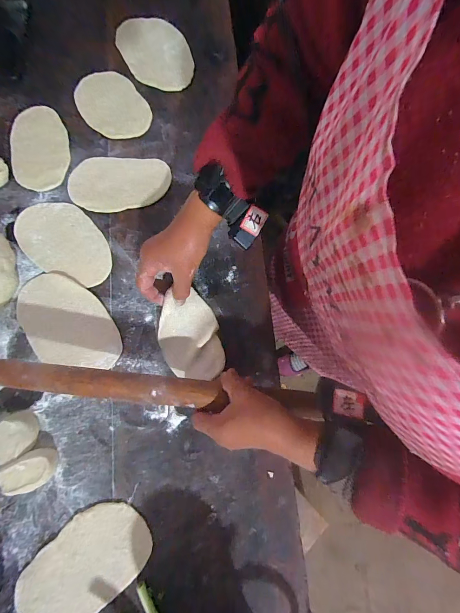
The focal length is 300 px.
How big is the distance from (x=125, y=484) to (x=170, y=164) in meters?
0.455

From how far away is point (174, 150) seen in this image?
0.466 metres

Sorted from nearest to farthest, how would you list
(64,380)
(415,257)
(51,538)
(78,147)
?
(415,257) → (64,380) → (51,538) → (78,147)

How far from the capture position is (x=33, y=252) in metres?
0.428

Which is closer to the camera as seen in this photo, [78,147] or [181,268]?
[181,268]

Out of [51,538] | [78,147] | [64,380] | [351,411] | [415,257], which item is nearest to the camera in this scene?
[415,257]

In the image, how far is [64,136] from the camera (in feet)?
1.544

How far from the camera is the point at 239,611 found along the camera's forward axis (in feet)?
1.137

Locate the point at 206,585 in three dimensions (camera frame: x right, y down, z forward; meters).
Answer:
(-0.028, 0.334, 0.357)

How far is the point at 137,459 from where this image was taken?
380 mm

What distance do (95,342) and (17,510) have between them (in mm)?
219

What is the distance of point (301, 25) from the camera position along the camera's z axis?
0.774ft

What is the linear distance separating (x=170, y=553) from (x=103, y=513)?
9.6 centimetres

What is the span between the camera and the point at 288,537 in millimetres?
367

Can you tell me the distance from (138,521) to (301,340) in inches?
16.09

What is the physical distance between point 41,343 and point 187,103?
0.439 m

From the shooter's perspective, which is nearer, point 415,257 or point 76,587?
point 415,257

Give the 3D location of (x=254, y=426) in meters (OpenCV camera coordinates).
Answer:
(0.025, 0.120, 0.300)

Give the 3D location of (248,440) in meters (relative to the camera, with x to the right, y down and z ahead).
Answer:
(0.019, 0.137, 0.304)

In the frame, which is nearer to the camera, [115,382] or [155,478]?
[115,382]

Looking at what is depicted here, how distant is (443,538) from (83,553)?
1.255 feet

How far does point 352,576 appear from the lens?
1118 mm

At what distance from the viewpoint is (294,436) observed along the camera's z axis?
286mm
